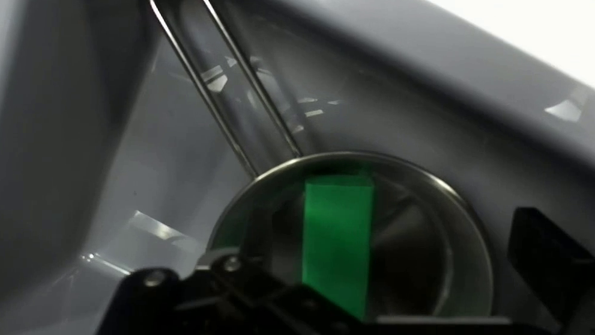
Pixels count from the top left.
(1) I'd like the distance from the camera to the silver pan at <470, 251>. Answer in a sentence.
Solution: The scene depth at the silver pan at <470, 251> is 18.0 cm.
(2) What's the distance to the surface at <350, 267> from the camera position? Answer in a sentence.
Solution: The estimated depth of the surface at <350, 267> from the camera is 18.2 cm.
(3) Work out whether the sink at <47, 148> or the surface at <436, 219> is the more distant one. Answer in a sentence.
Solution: Out of the sink at <47, 148> and the surface at <436, 219>, the one further from the camera is the surface at <436, 219>.
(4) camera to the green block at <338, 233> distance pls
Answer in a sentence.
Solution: The camera is separated from the green block at <338, 233> by 17.9 cm.
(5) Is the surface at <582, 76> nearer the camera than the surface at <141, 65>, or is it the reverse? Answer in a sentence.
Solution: Comparing how far the surface at <582, 76> and the surface at <141, 65> are from the camera, the nearer is the surface at <582, 76>.
